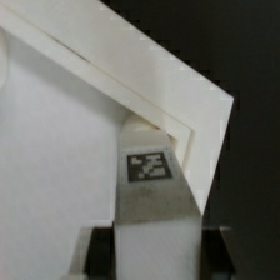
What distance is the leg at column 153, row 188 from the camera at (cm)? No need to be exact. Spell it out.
Eight centimetres
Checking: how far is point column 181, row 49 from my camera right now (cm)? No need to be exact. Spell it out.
Fifteen centimetres
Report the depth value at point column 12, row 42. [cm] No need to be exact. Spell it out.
Thirteen centimetres
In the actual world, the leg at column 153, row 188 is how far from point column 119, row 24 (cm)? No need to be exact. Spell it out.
Six centimetres
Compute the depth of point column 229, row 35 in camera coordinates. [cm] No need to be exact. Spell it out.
Fifteen centimetres
